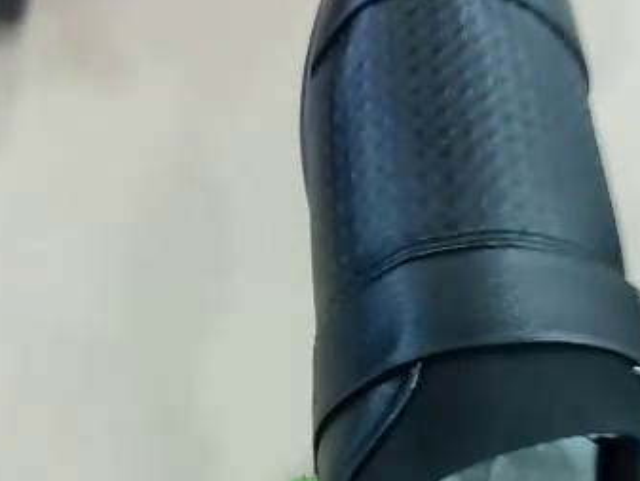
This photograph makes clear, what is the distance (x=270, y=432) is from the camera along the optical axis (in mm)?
325

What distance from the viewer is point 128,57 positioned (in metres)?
0.36

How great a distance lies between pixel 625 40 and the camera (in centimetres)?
35.1

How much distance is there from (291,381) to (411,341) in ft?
0.73

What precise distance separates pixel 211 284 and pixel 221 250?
1.8cm

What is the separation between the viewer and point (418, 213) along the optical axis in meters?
0.12

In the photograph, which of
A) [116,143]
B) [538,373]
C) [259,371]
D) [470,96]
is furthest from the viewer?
[116,143]

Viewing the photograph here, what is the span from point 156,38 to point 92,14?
0.150 ft

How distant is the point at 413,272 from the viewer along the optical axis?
120 mm

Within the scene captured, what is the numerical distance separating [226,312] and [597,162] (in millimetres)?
232

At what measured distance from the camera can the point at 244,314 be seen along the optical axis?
0.34 metres

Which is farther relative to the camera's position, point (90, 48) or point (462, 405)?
point (90, 48)

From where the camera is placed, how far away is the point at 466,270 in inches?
4.57

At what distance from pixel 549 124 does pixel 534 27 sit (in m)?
0.03

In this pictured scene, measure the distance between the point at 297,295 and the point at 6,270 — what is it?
15.9 cm

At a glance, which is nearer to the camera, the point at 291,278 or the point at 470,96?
the point at 470,96

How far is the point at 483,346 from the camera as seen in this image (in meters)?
0.11

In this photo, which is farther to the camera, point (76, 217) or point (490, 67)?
point (76, 217)

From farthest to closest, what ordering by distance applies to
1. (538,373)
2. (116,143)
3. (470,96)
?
1. (116,143)
2. (470,96)
3. (538,373)

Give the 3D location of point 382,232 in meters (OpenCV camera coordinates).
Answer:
(0.012, -0.001, 0.127)

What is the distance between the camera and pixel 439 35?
0.454ft

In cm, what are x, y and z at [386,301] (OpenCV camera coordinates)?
(1.2, 1.1, 12.0)

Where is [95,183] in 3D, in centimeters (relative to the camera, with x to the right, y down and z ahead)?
(-11.8, -3.2, 35.3)
